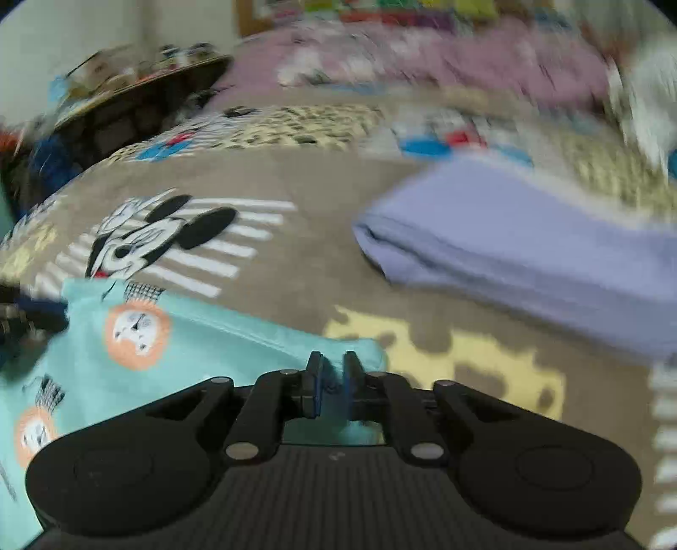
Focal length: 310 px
- Depth reading at the folded lilac garment seen at (529, 254)?
[A] 16.5 cm
[B] 31.5 cm
[C] 8.6 cm
- A
- How far off is the spot at (538, 225) from whoever took this picture?
[A] 18.2 cm
[B] 8.9 cm
- A
- How far off is the spot at (333, 287) from whoever took this picture?
[A] 22.0 cm
[B] 40.7 cm
[C] 75.4 cm
- A
- i need the depth for the spot at (550, 96)
[A] 37.3 cm
[B] 21.3 cm
[C] 65.3 cm
[D] 114.4 cm
- C
